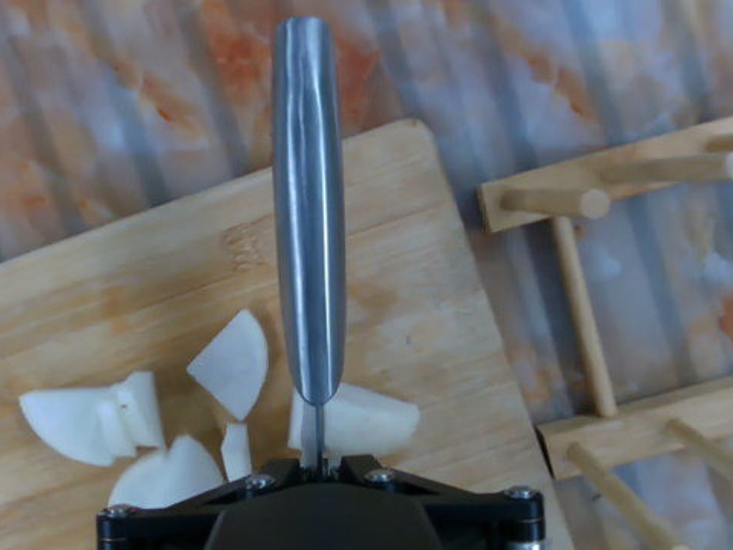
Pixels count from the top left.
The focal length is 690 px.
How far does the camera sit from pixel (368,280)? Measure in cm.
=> 29.7 cm
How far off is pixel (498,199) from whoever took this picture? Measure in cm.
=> 29.8 cm
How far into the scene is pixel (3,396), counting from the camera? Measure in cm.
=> 29.4 cm
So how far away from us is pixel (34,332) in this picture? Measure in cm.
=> 29.3 cm
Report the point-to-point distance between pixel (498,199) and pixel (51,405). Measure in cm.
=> 20.8 cm
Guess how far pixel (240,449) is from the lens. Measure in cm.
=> 27.8 cm
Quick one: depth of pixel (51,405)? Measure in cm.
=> 28.3 cm
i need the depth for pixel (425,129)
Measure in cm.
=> 29.4 cm
